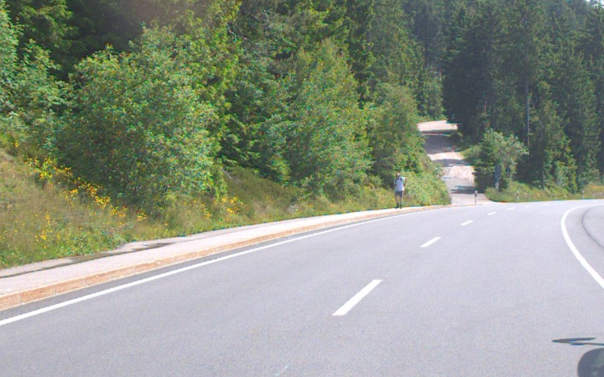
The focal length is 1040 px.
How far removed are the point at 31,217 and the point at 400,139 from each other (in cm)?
4712

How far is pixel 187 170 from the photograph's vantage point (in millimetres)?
27910

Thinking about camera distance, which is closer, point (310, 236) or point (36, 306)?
point (36, 306)

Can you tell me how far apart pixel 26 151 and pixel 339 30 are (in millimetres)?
38959

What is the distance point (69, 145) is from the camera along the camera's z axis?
2981 centimetres

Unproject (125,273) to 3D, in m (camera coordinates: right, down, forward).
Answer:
(-2.68, 1.23, 15.85)

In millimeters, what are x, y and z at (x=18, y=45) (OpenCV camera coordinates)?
(-7090, -3424, 26171)

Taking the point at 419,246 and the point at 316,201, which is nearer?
the point at 419,246

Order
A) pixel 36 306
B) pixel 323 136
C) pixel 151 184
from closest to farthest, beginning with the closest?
1. pixel 36 306
2. pixel 151 184
3. pixel 323 136

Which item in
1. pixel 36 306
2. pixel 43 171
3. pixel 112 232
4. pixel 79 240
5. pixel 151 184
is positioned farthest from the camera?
pixel 151 184

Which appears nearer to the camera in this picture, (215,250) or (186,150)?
(215,250)

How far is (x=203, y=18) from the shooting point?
34.2m

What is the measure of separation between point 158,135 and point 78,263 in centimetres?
915

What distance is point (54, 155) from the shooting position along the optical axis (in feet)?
85.3

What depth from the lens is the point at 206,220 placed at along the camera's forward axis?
29.2m

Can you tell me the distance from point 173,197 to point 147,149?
11.1 feet

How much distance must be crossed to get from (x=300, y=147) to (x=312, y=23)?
9.71m

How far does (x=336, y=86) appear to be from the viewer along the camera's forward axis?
51.7 m

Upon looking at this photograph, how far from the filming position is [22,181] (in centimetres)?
2319

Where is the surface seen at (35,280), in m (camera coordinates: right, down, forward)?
(-3.61, 1.19, 14.19)

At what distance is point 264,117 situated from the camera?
44320mm

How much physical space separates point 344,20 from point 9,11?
35.6 metres

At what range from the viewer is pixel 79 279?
14140 mm
